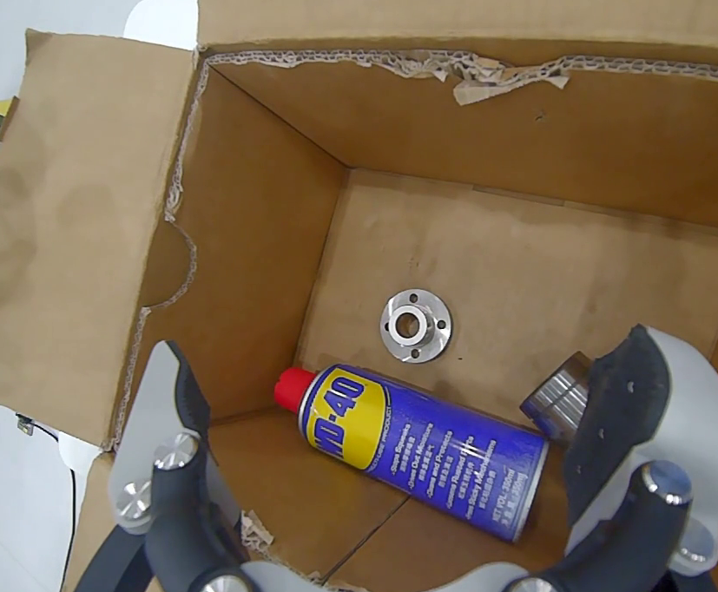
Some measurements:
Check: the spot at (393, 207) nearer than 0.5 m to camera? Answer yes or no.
Yes
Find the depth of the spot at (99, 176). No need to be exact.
About 0.25 m
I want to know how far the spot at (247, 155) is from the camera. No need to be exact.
About 0.27 m
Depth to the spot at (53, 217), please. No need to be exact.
About 0.25 m
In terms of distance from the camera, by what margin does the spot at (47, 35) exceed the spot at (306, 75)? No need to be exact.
About 0.05 m
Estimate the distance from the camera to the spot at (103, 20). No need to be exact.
About 1.82 m
